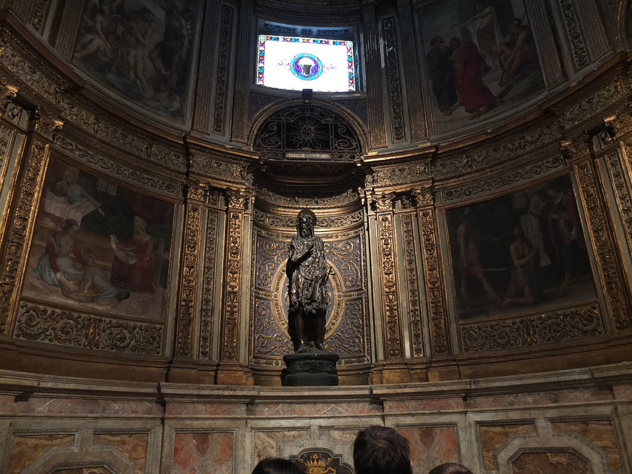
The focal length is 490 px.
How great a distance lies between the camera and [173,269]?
344 inches

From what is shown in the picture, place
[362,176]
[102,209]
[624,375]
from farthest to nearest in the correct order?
[362,176], [102,209], [624,375]

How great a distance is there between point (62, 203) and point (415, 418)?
6.48 meters

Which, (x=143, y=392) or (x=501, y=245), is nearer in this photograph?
(x=143, y=392)

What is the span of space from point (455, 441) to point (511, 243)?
140 inches

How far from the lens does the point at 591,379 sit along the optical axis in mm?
6691

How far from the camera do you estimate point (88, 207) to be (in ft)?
25.6

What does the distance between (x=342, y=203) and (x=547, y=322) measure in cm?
494

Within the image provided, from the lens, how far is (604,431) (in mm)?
6508

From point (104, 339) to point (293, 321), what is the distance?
3583 millimetres

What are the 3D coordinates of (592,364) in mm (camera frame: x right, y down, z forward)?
(4109, 1896, 7203)

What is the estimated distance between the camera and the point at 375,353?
363 inches

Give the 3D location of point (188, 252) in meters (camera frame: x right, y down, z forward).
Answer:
(-2.34, 0.29, 8.91)

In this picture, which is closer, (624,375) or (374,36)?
(624,375)

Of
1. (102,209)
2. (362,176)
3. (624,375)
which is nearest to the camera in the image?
(624,375)

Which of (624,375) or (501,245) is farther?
(501,245)

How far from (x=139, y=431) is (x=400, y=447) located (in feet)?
18.6

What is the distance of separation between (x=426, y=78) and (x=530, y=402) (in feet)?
23.4

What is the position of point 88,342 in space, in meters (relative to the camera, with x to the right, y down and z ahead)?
(-3.41, 1.58, 7.26)

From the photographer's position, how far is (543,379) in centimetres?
705

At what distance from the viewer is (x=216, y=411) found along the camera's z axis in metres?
7.52

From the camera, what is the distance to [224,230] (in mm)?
9438

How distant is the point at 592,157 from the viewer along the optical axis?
7.97 metres
